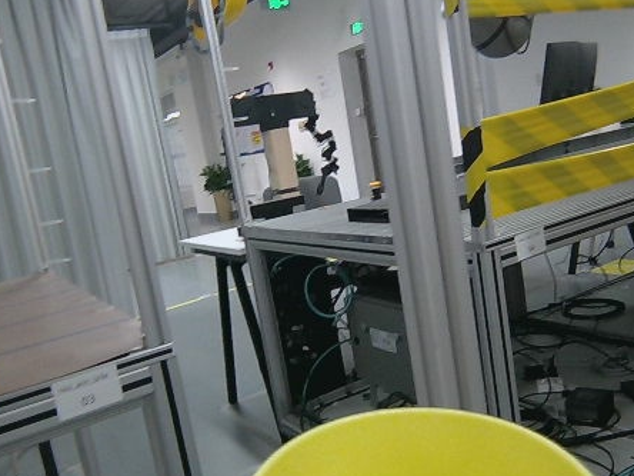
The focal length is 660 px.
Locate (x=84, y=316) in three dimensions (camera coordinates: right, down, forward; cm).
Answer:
(-42.0, 14.3, 124.2)

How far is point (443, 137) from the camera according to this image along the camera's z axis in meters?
0.362

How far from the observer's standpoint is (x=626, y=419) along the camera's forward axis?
184.9 cm

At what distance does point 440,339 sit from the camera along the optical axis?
1.224 ft

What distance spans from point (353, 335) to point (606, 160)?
3.664 feet

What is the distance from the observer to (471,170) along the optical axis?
122.2cm

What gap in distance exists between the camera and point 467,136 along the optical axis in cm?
120.7

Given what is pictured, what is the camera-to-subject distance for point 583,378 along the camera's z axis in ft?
7.136

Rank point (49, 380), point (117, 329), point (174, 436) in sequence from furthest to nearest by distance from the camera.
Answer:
point (117, 329) → point (174, 436) → point (49, 380)

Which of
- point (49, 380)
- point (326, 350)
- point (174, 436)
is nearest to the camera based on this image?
point (49, 380)

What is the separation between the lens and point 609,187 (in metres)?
1.468

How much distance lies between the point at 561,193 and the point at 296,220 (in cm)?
101.6

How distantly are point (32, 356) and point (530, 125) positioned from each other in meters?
0.987

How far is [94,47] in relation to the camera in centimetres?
87.6

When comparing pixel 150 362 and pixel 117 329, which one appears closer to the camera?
pixel 150 362

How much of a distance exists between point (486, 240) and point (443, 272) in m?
0.898

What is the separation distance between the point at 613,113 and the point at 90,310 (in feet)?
3.838

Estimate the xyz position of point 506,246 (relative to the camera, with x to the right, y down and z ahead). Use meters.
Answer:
(0.364, 0.017, 1.253)

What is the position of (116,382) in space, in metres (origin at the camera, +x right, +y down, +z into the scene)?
(-0.265, 0.192, 0.902)

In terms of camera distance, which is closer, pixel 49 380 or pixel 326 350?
pixel 49 380

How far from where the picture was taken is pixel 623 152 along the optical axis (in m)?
1.457

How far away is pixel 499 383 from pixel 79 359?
77.0cm

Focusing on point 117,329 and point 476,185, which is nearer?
point 117,329
